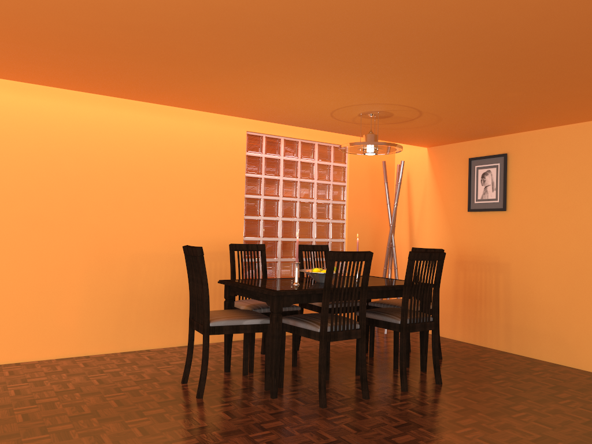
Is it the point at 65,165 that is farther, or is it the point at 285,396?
the point at 65,165

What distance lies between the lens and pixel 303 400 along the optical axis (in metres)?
2.72

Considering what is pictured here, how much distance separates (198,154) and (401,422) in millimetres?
2492

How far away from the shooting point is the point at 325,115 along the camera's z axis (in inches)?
142

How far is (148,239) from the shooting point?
12.4ft

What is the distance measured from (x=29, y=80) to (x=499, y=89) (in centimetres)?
265

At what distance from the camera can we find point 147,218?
378cm

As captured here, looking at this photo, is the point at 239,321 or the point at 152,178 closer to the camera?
the point at 239,321

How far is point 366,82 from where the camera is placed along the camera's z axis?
278cm

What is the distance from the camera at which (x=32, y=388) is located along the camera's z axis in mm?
2794

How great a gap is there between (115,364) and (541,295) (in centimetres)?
305

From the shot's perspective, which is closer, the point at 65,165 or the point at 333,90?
the point at 333,90

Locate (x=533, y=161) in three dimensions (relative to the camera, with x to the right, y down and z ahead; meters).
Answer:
(1.80, -0.46, 3.88)

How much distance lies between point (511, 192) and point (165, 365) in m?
2.88

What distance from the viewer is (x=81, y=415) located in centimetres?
241

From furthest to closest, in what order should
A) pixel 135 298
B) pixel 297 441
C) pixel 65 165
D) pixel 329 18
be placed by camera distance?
1. pixel 135 298
2. pixel 65 165
3. pixel 297 441
4. pixel 329 18

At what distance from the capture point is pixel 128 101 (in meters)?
3.70

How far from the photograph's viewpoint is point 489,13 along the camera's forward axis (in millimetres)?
1881

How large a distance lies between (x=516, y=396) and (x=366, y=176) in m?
2.55

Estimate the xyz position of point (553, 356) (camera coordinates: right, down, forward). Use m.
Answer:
(1.86, 0.97, 3.70)

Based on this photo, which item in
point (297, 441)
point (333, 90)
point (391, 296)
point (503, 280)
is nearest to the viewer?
point (297, 441)

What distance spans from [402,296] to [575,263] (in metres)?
1.48

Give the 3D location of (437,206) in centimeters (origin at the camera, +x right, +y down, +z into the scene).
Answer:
(128, -14, 465)
